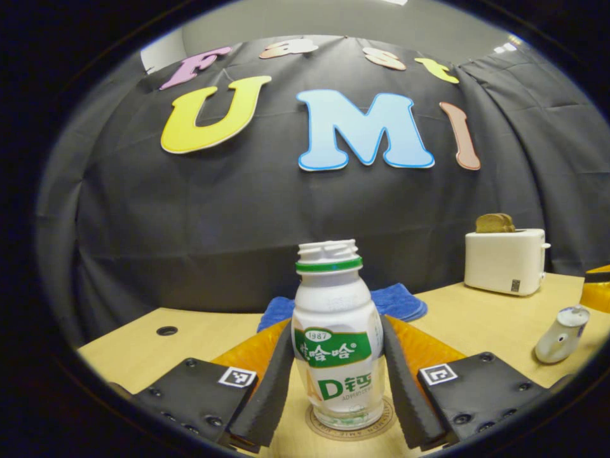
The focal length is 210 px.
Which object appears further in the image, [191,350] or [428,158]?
[428,158]

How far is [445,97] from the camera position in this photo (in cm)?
47.4

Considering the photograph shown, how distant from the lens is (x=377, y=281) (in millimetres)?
459

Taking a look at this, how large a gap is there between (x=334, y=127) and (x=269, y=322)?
524mm

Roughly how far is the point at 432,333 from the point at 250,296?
0.399 m

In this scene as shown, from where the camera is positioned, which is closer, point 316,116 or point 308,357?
point 308,357

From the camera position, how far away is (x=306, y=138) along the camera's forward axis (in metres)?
0.453

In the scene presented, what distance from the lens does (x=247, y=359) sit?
8.4cm

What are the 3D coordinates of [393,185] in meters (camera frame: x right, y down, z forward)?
(0.213, -0.124, 0.455)

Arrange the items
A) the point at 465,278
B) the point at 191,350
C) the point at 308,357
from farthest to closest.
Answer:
the point at 465,278
the point at 191,350
the point at 308,357

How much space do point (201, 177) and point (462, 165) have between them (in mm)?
746

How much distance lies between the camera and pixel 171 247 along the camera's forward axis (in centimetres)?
43.7

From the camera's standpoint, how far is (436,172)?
0.461 m

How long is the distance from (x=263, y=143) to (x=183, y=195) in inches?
9.63

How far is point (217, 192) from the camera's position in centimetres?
44.4

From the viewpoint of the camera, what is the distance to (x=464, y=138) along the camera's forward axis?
46.3 centimetres

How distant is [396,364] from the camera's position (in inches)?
2.85

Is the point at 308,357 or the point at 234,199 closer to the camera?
the point at 308,357

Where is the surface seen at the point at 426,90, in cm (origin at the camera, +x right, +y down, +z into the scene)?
(40.7, -58.1, 47.0)

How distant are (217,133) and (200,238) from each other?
0.994ft

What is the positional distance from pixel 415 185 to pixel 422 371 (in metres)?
0.507

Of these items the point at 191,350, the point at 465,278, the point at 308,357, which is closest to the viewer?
the point at 308,357

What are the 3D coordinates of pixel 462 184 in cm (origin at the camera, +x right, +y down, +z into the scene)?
(46.6, -15.9, 45.9)
